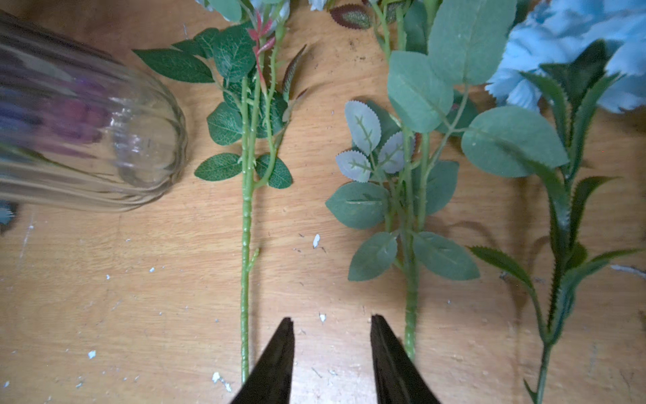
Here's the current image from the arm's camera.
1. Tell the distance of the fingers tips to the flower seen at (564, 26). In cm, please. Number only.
15
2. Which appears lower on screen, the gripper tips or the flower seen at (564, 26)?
the gripper tips
